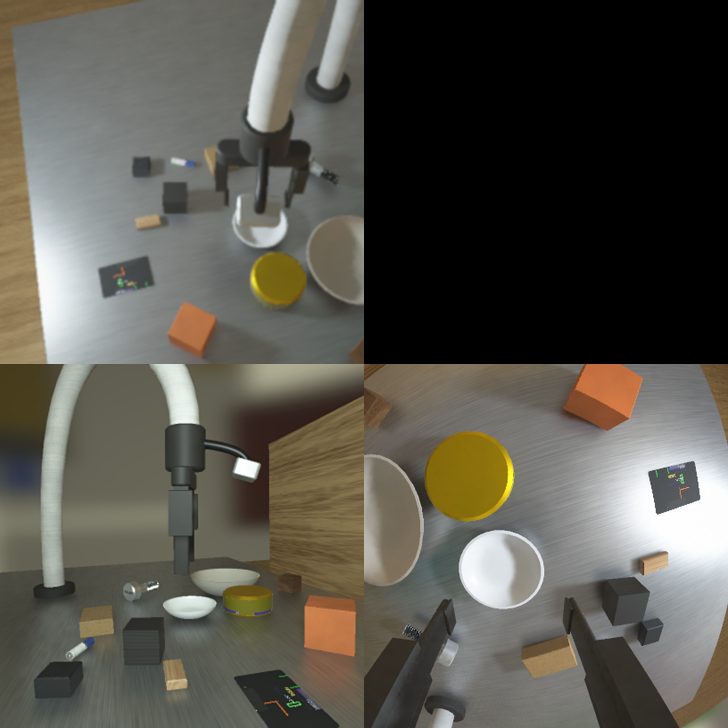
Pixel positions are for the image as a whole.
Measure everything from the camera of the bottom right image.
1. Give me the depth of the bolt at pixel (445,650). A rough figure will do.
Roughly 23 cm.
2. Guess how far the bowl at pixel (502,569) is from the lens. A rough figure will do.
Roughly 23 cm.
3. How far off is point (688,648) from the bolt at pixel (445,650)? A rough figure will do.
Roughly 44 cm.
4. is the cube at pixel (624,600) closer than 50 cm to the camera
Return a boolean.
True
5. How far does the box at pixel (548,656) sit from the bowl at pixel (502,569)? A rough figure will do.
Roughly 14 cm.
